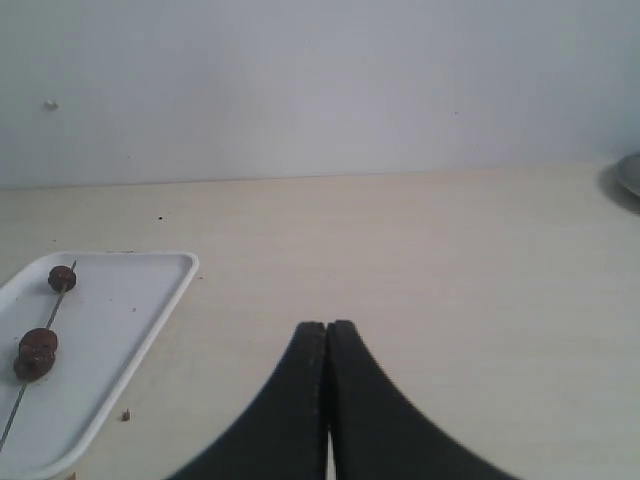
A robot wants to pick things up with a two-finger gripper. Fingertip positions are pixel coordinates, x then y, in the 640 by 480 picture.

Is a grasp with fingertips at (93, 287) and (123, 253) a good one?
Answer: No

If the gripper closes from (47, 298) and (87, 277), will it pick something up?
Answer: Yes

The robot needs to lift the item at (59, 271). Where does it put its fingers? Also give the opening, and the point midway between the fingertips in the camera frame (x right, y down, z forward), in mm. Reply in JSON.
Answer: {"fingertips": [[51, 296], [78, 272]], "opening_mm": 40, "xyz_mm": [-250, 64, 492]}

